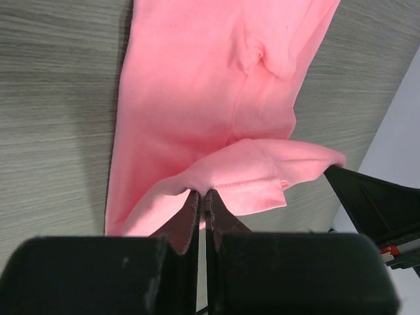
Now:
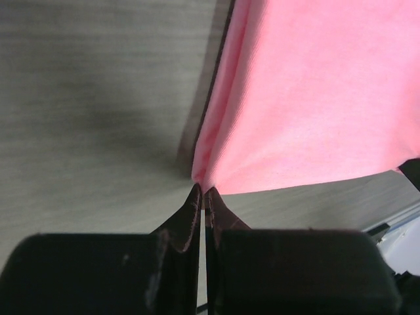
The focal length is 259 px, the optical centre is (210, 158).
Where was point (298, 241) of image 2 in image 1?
on the gripper
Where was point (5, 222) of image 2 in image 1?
out of view
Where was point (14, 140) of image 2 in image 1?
out of view
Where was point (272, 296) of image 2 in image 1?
on the gripper
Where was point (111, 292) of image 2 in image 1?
on the gripper
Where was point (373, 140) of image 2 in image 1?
hidden
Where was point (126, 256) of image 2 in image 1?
on the gripper
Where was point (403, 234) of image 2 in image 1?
hidden
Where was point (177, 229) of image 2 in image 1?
on the gripper
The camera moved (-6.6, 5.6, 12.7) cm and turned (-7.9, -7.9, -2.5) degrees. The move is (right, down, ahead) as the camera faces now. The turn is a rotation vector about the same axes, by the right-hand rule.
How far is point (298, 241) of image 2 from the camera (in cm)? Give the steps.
In image 1: it moves with the camera, so can't triangulate
Estimated depth ≈ 3.3 cm
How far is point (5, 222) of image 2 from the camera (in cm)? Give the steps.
In image 1: out of view, so can't triangulate
Estimated depth ≈ 11.2 cm
